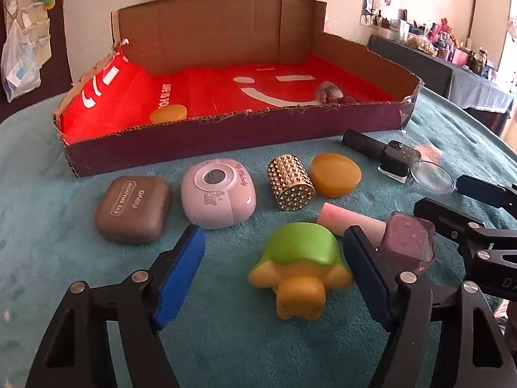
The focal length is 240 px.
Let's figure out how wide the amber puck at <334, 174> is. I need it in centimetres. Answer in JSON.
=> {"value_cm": 3.5}
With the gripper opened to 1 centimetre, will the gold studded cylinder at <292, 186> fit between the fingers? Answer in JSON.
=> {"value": false}
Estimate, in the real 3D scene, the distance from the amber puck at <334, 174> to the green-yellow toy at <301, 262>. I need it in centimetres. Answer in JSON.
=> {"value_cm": 8.4}
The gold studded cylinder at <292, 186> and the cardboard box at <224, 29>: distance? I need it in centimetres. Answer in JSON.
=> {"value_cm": 33.4}
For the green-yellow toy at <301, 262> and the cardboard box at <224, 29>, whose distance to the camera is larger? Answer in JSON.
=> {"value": "cardboard box"}
